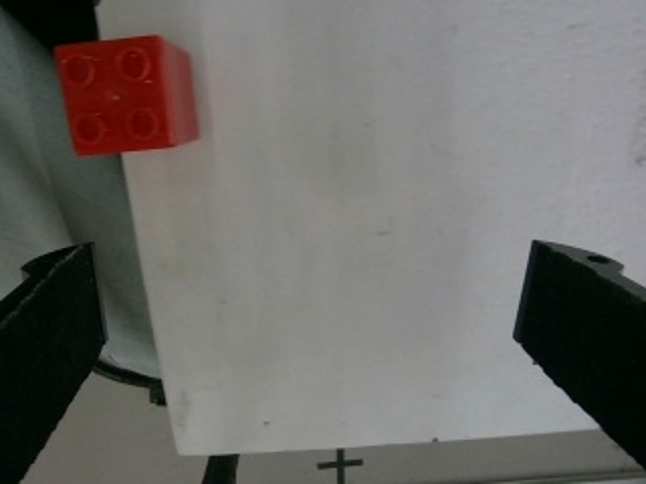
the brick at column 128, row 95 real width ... 4.2 centimetres.
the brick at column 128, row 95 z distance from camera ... 12.5 centimetres.
